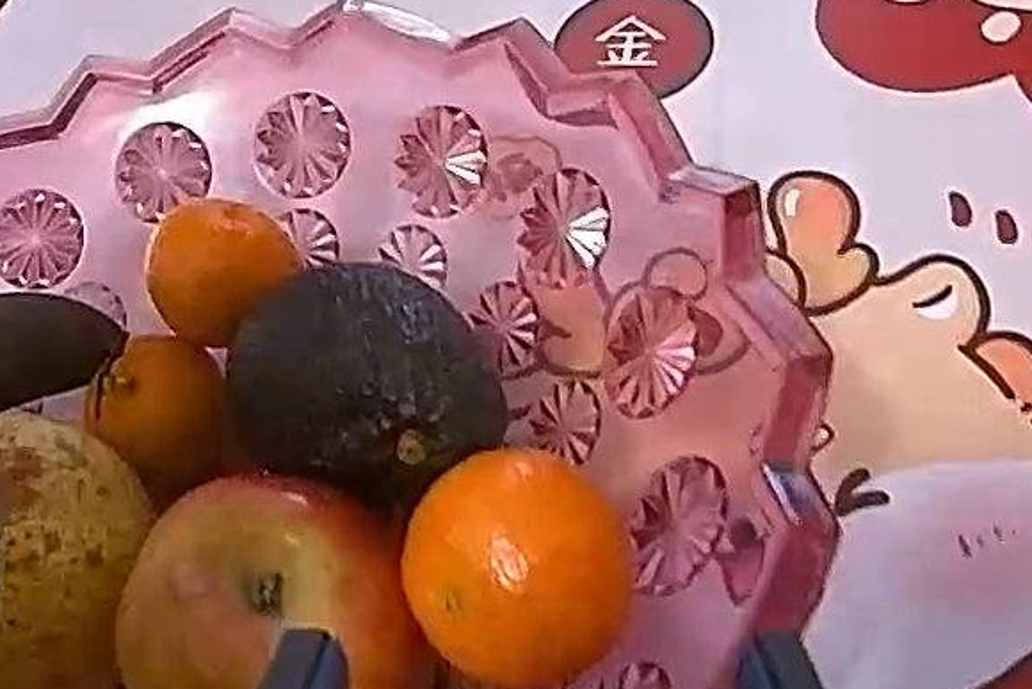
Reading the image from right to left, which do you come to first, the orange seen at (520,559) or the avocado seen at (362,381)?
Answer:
the orange
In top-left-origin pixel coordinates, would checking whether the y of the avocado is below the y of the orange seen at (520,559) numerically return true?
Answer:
yes
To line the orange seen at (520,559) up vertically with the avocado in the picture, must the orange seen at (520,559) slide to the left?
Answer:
yes
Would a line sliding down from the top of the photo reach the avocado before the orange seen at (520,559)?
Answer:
yes
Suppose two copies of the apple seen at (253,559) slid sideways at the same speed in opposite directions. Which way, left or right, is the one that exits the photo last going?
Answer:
right
